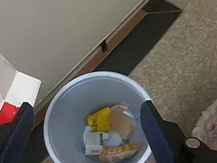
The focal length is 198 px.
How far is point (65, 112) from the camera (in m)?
0.48
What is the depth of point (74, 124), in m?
0.55
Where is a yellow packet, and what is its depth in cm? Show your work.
Location: (99, 119)
Endpoints: (86, 120), (110, 119)
Size in the image = sqrt((110 - 86)**2 + (120 - 119)**2) = 24 px
True size ~ 7.3 cm
Distance = focal length * true size / size in the image = 198 * 7.3 / 24 = 60.2 cm
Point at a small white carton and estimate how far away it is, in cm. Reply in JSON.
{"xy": [94, 140], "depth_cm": 56.2}
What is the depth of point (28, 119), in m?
0.10
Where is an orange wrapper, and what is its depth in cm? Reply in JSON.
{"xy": [118, 153], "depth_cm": 51.7}
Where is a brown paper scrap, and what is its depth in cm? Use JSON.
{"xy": [121, 121], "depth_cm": 56.3}
